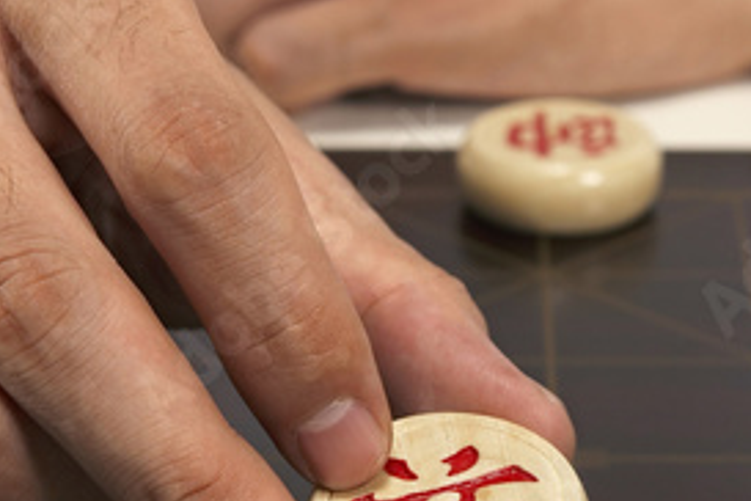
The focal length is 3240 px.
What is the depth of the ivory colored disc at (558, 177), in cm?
60.9
